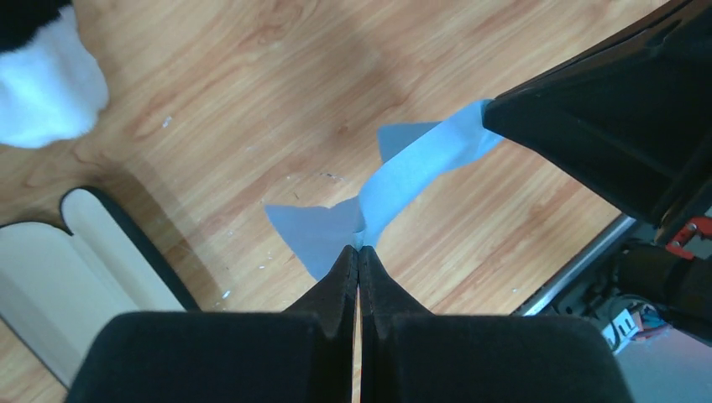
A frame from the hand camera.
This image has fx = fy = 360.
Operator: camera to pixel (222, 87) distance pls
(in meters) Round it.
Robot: I'd say 0.29 m.
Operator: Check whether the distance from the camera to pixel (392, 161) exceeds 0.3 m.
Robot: No.
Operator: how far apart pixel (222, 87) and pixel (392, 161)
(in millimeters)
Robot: Best guess: 204 mm.
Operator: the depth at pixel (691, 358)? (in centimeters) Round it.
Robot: Somewhere near 46 cm.
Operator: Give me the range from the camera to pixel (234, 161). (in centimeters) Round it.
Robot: Estimated at 30 cm.
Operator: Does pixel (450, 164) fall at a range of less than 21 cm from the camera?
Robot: Yes.
